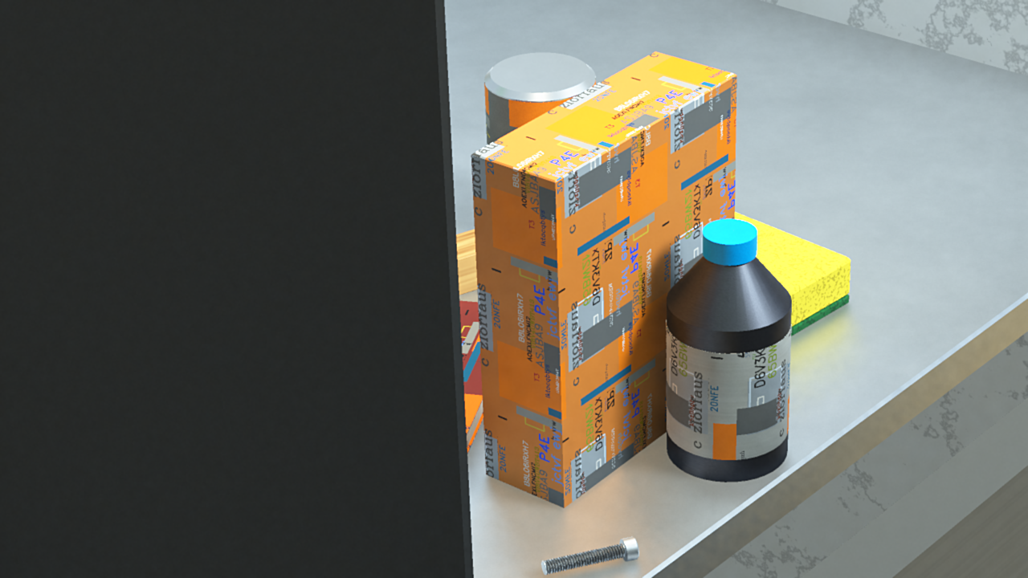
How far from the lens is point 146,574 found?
1.015 meters

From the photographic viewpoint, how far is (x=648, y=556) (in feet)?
4.138

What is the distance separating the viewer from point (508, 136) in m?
1.252

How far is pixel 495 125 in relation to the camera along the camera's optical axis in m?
1.549

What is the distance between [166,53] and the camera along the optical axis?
879 mm

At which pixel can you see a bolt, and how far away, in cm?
(593, 556), 124.9 cm

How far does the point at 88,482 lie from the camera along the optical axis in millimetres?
1002

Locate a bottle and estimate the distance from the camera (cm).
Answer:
(728, 360), 128.2 cm

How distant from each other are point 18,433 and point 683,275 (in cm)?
43.7

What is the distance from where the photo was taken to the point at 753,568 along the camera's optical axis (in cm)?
221.3

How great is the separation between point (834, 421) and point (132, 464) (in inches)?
20.43

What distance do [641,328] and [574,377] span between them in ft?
0.200

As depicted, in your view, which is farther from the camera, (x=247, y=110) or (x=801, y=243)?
(x=801, y=243)

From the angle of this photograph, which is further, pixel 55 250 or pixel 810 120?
pixel 810 120

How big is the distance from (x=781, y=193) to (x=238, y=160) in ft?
2.610

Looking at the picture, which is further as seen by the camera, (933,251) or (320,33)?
(933,251)

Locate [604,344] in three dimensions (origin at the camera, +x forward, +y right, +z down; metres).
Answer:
(1.286, 0.050, 0.031)

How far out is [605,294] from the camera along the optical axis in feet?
4.174

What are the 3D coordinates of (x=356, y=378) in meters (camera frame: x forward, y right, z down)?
(0.918, -0.062, 0.035)
